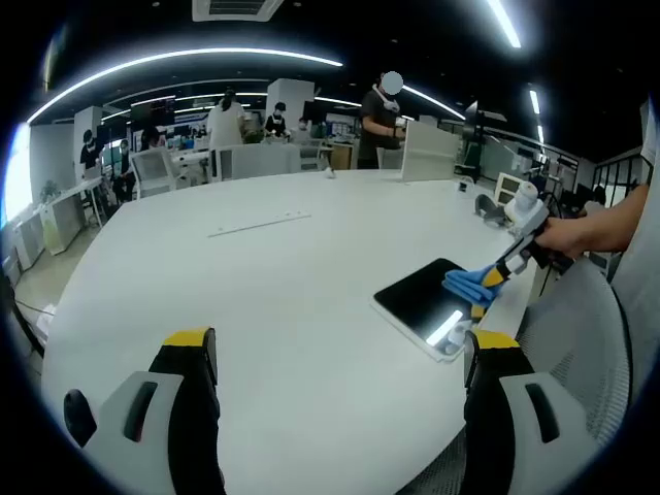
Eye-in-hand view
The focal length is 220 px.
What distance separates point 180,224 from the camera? 21.3 in.
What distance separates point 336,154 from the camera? 133.5 in.
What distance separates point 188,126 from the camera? 125.8 in.
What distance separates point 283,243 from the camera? 19.5 in.
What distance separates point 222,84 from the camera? 133.8 in.
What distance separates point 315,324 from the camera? 11.6 in.
